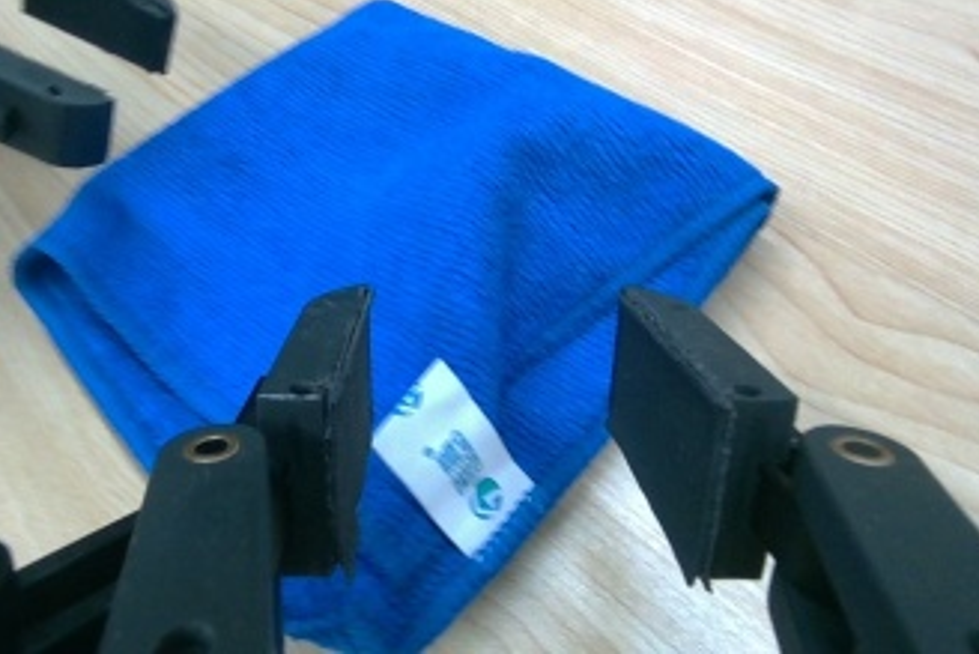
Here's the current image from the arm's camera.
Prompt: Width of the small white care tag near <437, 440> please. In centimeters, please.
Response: roughly 2.2cm

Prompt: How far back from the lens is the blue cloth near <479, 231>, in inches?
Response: About 6.1in.

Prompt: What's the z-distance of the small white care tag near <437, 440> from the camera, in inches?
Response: It's roughly 5.3in from the lens.

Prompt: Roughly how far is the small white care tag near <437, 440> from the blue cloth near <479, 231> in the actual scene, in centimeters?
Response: Roughly 5.1cm in a straight line.

